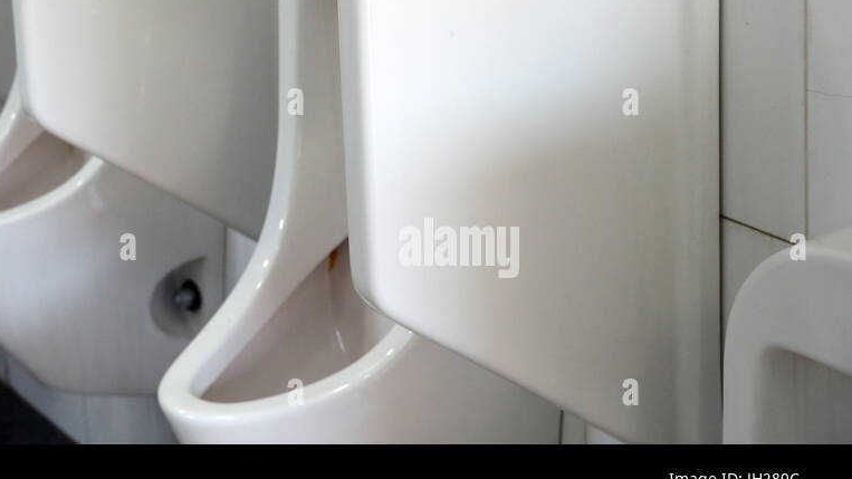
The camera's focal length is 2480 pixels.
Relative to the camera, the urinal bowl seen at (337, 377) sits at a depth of 2.20 m.
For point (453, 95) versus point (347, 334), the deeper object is point (347, 334).
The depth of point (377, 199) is 1.93 m.
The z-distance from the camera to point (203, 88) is 2.49 m.
